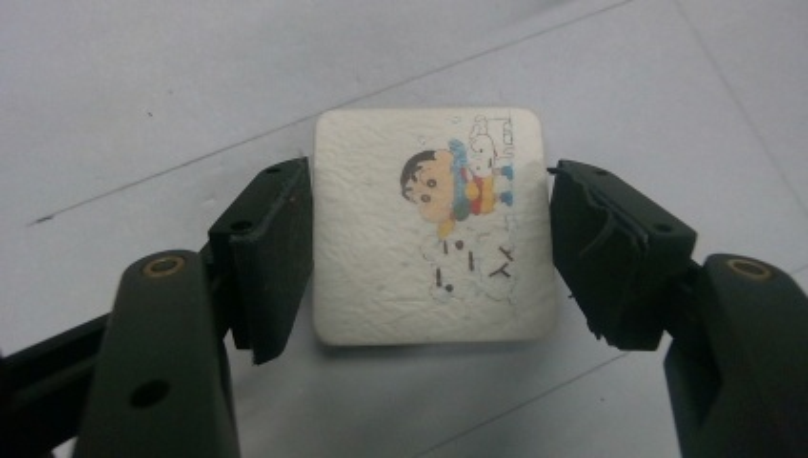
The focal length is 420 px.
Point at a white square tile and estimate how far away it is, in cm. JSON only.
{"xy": [433, 224], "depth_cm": 9.7}
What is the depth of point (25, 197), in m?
0.106
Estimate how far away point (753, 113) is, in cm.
12.0
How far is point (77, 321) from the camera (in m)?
0.101
